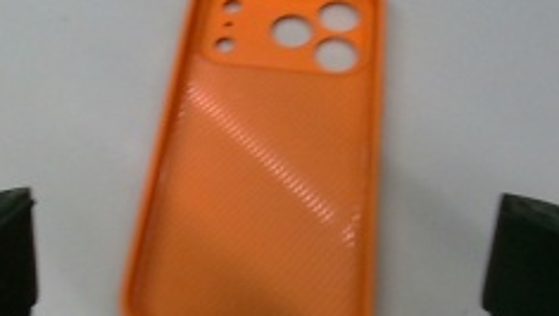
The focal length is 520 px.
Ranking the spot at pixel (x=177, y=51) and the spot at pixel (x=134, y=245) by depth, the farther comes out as the spot at pixel (x=177, y=51).
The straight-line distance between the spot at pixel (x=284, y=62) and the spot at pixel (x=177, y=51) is 0.042m.
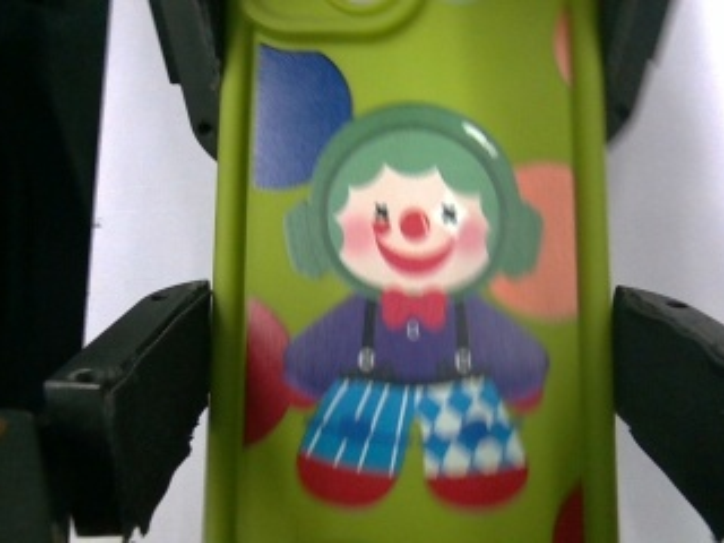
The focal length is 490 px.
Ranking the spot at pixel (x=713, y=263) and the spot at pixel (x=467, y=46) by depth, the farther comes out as the spot at pixel (x=713, y=263).
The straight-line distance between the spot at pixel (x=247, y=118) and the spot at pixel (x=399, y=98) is 0.027m.
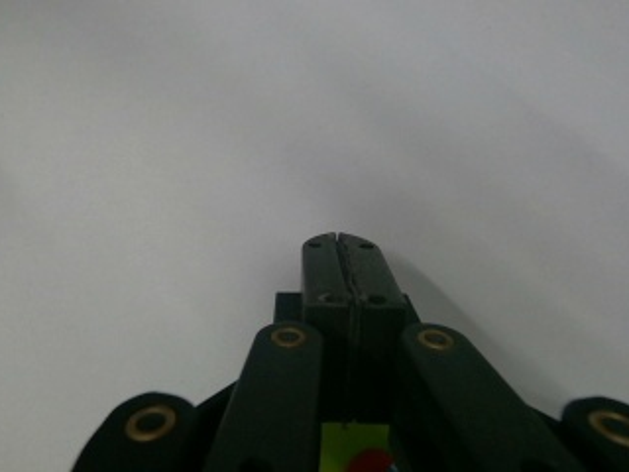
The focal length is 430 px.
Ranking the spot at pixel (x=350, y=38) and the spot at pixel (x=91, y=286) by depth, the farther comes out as the spot at pixel (x=350, y=38).
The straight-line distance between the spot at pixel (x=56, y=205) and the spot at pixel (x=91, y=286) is 0.030m.
